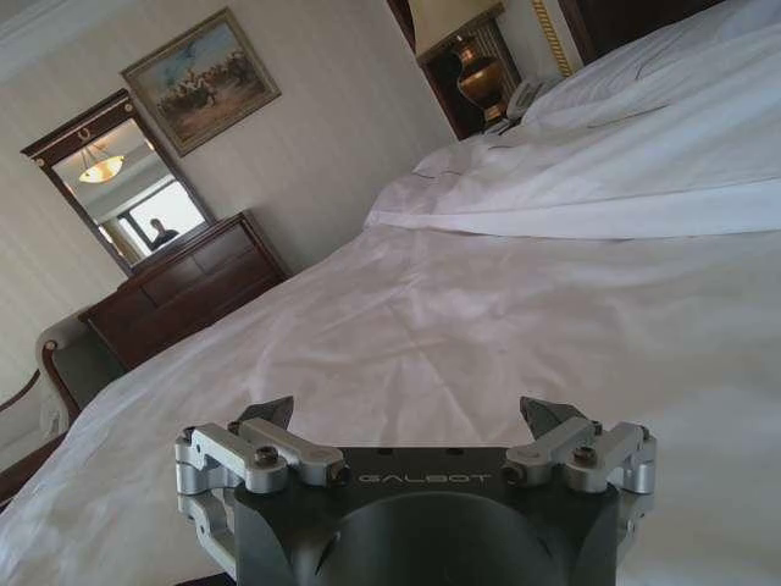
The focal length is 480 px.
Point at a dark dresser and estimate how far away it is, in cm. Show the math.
Pixel: (223, 267)
Edges: (103, 341), (263, 243)
Size in the image = sqrt((263 - 103)**2 + (341 - 243)**2) = 188 px
True size ~ 113.8 cm
Depth = focal length * true size / size in the image = 480 * 113.8 / 188 = 290.6 cm
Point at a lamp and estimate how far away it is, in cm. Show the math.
Pixel: (104, 170)
Edges: (100, 182), (103, 149)
Size in the image = sqrt((103 - 100)**2 + (182 - 149)**2) = 33 px
True size ~ 21.1 cm
Depth = focal length * true size / size in the image = 480 * 21.1 / 33 = 306.9 cm
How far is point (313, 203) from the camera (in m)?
3.421
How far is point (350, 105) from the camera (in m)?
3.324
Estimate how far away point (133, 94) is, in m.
3.045
